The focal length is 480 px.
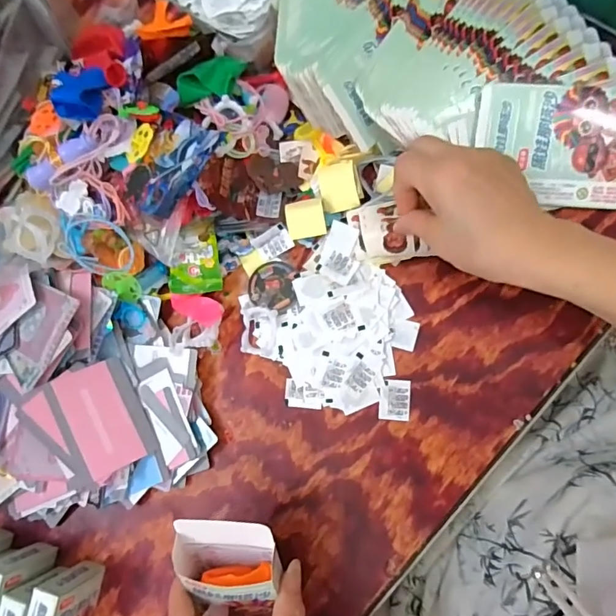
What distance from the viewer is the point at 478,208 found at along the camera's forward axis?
310 millimetres

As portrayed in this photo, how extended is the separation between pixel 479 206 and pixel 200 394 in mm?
258

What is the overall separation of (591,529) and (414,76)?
1.148 ft

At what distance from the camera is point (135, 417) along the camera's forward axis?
1.276ft

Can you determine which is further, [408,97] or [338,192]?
[338,192]

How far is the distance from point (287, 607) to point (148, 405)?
191mm

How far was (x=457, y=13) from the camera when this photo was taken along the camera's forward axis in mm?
371

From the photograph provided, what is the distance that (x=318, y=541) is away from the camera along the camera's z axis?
371mm

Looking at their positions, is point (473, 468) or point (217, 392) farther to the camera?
point (217, 392)

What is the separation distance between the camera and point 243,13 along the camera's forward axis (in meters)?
0.433

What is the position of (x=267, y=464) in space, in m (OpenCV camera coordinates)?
(-0.034, 0.131, 0.387)

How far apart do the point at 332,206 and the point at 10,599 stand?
0.393 metres

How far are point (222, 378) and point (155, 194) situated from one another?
0.158 meters

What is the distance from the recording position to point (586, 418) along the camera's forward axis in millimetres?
399

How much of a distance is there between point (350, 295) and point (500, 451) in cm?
16.7

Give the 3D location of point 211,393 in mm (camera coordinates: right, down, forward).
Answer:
(-84, 74, 406)

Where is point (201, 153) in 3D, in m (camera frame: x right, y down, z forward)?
(-0.081, -0.115, 0.366)

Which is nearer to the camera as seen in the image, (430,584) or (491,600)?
(491,600)

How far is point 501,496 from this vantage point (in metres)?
0.391

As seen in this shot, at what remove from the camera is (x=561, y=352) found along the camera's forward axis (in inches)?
14.48

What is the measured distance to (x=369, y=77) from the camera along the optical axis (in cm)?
36.6
